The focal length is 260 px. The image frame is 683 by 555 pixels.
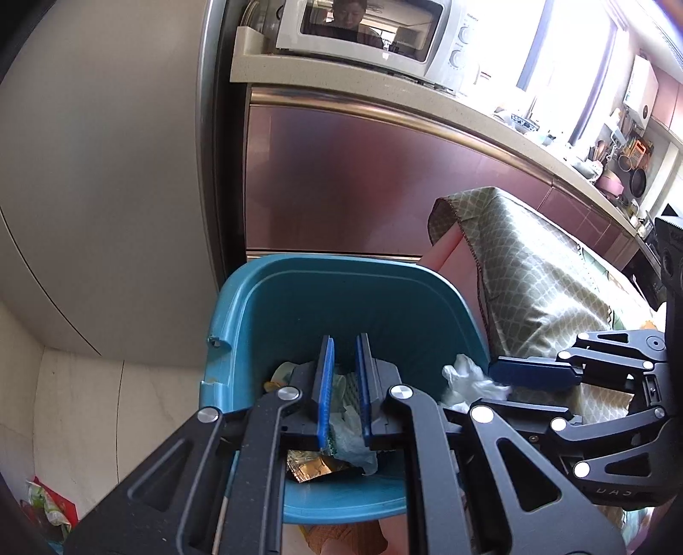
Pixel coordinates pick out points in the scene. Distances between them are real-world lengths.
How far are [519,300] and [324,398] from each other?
0.17 metres

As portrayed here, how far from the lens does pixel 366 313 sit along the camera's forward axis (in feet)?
0.86

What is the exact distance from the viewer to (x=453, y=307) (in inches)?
8.86

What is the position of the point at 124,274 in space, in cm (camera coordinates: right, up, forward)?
(-43.6, 0.1, 39.3)

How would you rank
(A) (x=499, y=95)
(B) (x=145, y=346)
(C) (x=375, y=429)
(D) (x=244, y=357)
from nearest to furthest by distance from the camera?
(C) (x=375, y=429), (D) (x=244, y=357), (B) (x=145, y=346), (A) (x=499, y=95)

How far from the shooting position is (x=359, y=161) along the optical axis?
0.42m

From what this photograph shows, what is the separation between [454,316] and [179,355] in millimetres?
781

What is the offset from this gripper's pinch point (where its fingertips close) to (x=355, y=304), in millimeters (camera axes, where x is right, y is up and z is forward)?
(12, 7, 123)

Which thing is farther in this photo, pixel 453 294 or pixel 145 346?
pixel 145 346

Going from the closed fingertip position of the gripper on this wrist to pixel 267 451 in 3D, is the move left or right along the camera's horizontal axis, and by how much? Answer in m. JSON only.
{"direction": "left", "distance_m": 0.018}

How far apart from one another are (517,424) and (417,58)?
0.65 metres

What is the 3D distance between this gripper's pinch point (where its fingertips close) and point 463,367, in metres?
0.09

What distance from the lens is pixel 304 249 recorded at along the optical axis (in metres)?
0.57

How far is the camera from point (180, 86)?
19.9 centimetres

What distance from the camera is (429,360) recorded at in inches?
9.76

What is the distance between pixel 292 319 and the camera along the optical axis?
0.25m

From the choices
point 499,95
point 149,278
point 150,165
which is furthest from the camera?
point 499,95

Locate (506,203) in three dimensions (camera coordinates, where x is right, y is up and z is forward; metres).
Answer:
(0.208, 0.092, 0.280)

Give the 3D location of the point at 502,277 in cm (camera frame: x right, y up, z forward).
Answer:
(14.2, -0.2, 20.6)

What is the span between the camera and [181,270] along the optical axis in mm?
423

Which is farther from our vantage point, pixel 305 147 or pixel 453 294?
pixel 305 147

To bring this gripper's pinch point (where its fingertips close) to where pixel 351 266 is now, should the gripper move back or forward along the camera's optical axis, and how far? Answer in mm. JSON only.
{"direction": "forward", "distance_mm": 93}

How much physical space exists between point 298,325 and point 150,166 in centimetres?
29.2

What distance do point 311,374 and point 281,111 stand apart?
0.38 metres

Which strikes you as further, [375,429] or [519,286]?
[519,286]

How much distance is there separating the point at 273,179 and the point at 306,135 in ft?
0.32

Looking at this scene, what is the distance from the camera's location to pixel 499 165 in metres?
0.45
